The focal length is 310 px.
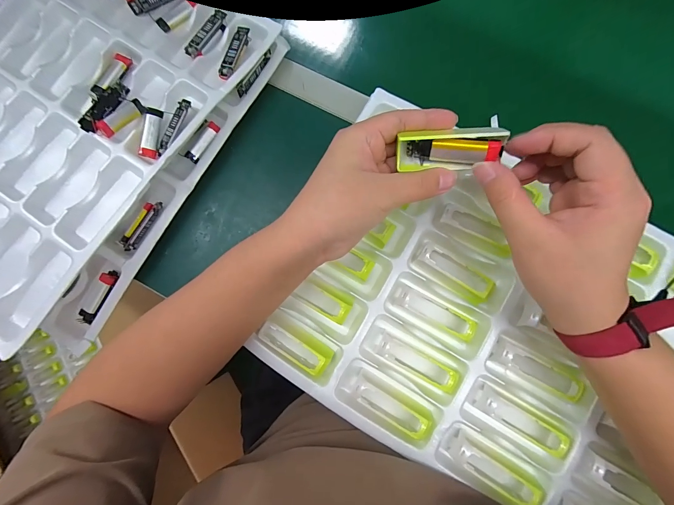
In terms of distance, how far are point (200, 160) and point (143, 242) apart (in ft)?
0.39

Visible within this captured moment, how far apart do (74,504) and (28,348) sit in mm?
1014

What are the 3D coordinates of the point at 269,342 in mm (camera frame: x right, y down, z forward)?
(-66, 89, 309)

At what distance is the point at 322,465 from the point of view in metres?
0.26

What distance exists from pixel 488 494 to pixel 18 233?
1.788ft

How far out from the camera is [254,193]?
1.311 ft

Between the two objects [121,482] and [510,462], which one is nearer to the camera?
[121,482]

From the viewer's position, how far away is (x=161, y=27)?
1.289 feet

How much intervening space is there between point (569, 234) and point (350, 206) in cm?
13.7

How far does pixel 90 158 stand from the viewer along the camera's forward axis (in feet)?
1.21

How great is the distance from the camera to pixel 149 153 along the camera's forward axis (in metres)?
0.36

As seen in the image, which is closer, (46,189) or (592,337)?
(592,337)

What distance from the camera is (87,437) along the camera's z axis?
8.77 inches

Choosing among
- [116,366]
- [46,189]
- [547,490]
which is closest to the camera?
[116,366]

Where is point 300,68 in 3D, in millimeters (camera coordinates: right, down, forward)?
(-47, -239, 408)

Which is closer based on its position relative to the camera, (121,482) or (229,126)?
(121,482)

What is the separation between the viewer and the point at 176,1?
393mm

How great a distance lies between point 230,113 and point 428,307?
1.074 feet

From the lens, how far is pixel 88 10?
389 mm

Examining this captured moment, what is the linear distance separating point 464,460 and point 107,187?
46.5 centimetres

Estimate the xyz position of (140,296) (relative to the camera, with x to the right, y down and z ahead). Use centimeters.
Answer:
(-23.6, 5.3, 37.8)

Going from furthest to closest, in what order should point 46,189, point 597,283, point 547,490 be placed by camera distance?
1. point 46,189
2. point 547,490
3. point 597,283

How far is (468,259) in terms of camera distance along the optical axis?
32.5cm
